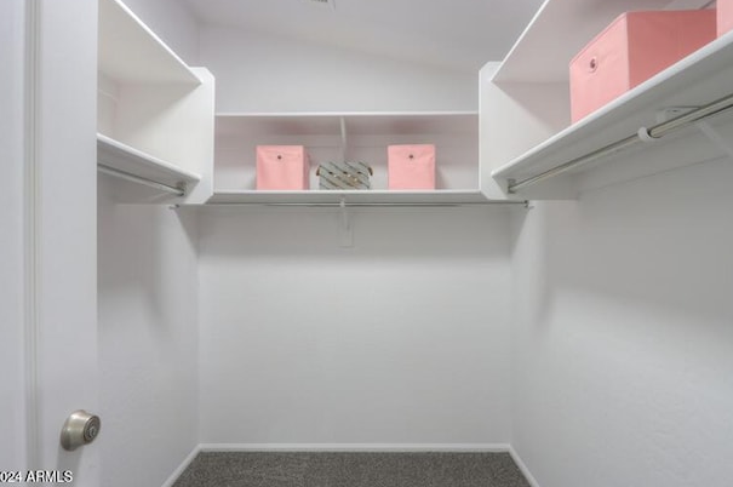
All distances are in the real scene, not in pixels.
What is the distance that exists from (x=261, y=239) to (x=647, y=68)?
201 cm

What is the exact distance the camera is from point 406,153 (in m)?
1.89

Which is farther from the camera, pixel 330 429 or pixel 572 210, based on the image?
pixel 330 429

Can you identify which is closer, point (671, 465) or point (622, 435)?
point (671, 465)

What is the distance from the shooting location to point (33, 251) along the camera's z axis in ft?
1.69

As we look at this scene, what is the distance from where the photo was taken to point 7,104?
19.1 inches

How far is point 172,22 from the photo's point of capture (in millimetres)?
1928

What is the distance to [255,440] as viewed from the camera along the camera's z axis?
7.21ft

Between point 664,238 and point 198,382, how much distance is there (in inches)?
99.0

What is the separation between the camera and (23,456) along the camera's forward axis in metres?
0.49

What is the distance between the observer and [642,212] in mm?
1100

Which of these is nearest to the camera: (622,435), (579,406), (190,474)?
(622,435)

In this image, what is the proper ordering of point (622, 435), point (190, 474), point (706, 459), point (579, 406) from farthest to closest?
point (190, 474), point (579, 406), point (622, 435), point (706, 459)

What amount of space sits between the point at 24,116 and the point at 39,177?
9 centimetres

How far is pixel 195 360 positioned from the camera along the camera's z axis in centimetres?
217

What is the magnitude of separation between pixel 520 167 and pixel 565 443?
4.21ft

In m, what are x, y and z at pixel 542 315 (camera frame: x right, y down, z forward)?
(0.94, 0.38, 1.75)

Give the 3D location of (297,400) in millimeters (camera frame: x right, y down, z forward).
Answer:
(-449, 1025, 2199)

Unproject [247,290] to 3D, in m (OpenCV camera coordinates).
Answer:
(-0.78, 0.31, 2.21)

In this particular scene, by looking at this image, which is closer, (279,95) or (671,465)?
(671,465)

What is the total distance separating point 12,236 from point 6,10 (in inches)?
12.7

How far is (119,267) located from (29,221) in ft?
3.84

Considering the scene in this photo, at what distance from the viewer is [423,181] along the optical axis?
6.17 ft
